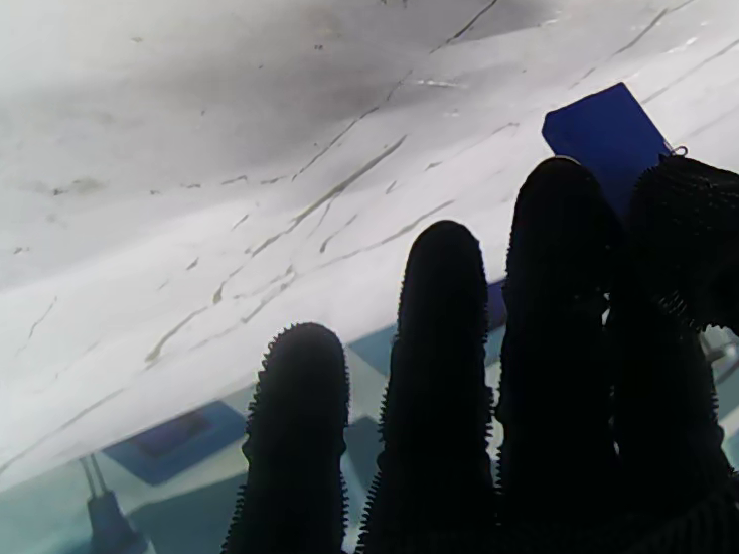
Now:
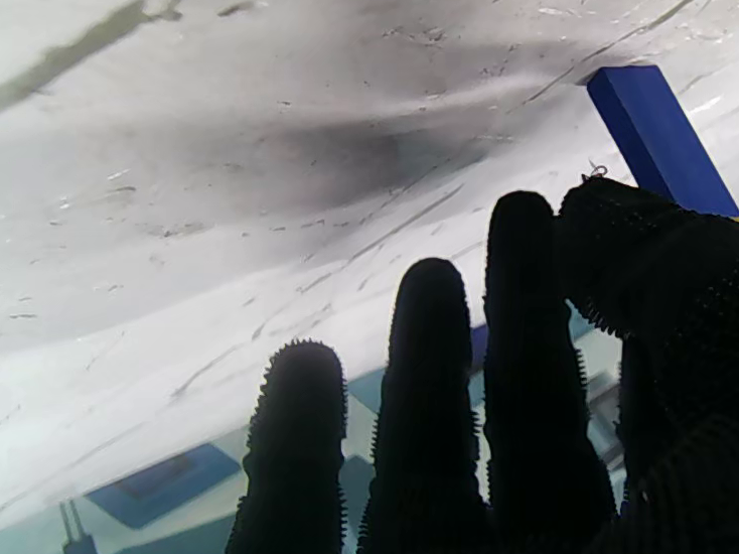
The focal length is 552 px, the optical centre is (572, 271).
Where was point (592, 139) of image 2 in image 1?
[548, 84]
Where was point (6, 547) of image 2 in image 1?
[35, 501]
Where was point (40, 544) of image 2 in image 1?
[65, 498]
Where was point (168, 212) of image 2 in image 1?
[46, 168]
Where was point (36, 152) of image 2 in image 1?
out of view
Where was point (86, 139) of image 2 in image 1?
out of view
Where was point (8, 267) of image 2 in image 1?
out of view
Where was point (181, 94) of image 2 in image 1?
out of view
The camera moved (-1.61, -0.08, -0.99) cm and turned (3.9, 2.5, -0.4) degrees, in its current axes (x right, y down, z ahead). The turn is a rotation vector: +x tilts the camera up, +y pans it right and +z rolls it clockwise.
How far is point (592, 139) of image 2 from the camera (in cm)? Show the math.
In image 1: (548, 84)
Lens distortion: small
Corrected for the turn = (548, 84) rotated by (-3.9, -2.5, 0.4) degrees = (526, 124)
Shift in x = 526 - 592 = -66 px
Pixels from centre = 526 - 572 = -46 px
Depth = (focal length * move right - pixels from centre * move ahead) / shift = (552 * (-1.61) - (-46) * (-0.99)) / (-66) = (-888.72 - 45.54) / (-66) = -934.26 / (-66) = 14.2 cm
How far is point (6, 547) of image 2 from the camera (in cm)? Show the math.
In image 1: (35, 501)
Lens distortion: too large to triangulate
Depth by eye ≈ 38.5 cm
